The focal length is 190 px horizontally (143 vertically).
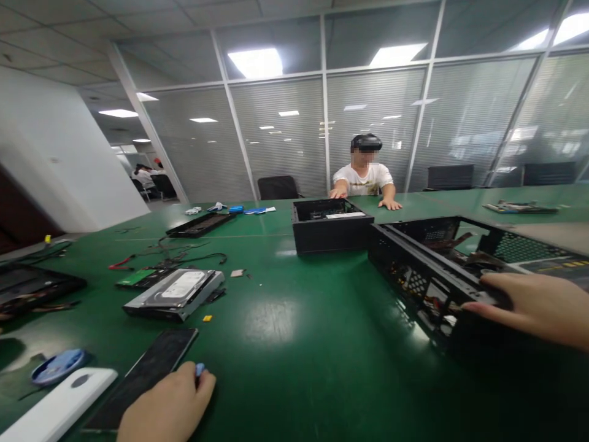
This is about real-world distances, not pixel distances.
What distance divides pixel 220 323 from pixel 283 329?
0.150m

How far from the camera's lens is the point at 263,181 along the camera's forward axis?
2.518 meters

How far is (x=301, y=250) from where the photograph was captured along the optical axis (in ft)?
2.229

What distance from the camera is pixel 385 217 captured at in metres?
1.631

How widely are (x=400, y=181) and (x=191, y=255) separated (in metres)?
2.814

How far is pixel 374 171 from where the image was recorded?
152.0 centimetres

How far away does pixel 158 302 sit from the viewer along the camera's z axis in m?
0.445

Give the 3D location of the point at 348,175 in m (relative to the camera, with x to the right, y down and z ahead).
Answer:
(0.405, -0.454, 1.433)

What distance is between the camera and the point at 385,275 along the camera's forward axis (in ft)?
1.701

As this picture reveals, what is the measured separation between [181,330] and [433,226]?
2.463 feet

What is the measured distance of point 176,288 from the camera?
0.482 meters

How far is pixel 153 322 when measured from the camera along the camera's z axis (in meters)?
0.430

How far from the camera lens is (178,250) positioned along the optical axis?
33.16 inches

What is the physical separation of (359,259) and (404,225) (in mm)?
197

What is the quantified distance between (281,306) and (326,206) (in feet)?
2.126

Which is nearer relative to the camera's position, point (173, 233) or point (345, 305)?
point (345, 305)

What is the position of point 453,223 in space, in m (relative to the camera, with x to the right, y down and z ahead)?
(0.507, 0.012, 0.577)

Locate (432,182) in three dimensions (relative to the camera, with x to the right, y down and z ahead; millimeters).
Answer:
(1662, -608, 2232)

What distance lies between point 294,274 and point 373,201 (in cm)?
129.0
